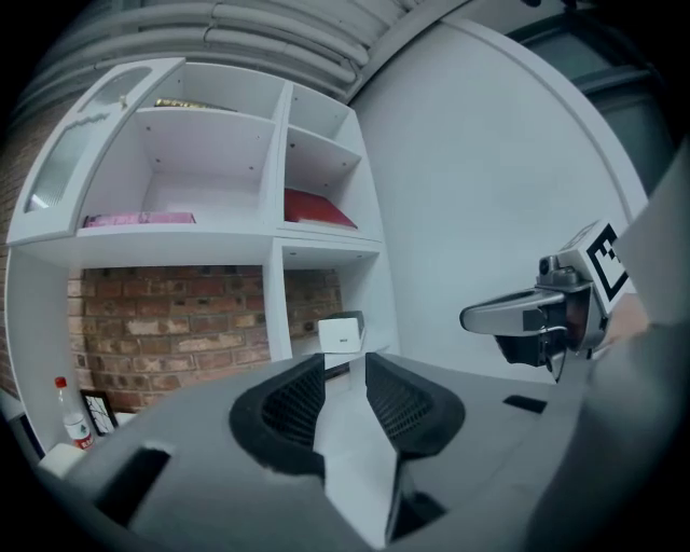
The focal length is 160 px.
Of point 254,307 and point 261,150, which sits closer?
point 261,150

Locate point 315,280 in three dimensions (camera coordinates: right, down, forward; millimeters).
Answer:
(-122, 21, 648)

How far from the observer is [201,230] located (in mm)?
208

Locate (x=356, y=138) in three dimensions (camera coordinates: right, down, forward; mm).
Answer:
(40, -517, 504)

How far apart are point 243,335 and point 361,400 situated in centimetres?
49.1

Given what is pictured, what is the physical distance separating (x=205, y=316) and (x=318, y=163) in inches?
24.29

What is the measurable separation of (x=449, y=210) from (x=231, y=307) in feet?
2.89

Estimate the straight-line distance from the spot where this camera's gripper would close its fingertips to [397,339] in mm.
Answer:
359

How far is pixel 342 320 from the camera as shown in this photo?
33.4cm

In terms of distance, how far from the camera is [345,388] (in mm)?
556

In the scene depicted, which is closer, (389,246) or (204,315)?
(204,315)

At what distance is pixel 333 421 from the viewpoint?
48.5cm

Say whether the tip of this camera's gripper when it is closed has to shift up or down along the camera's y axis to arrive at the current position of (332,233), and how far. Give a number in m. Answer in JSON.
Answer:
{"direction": "up", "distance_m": 0.147}

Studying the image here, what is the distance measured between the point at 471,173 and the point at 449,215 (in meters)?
0.19

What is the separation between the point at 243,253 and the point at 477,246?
745 mm

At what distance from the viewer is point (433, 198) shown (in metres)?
0.62

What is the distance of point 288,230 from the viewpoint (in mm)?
296

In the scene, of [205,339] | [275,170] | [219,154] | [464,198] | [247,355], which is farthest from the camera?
[464,198]

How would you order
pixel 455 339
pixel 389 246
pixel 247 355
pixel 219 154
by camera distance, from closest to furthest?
pixel 219 154, pixel 247 355, pixel 455 339, pixel 389 246

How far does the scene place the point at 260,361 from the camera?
48.2 centimetres

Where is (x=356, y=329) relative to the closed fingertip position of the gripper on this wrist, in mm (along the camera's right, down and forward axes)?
(14, 59, 218)

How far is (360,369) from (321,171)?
71.4 centimetres

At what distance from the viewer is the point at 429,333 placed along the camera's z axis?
66.9 cm

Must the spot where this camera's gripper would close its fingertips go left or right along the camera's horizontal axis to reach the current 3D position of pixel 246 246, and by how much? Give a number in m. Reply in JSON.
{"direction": "left", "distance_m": 0.216}

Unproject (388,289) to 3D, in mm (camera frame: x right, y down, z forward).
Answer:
(116, 37, 427)

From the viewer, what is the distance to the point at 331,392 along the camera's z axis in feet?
1.72

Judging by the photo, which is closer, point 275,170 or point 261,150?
point 275,170
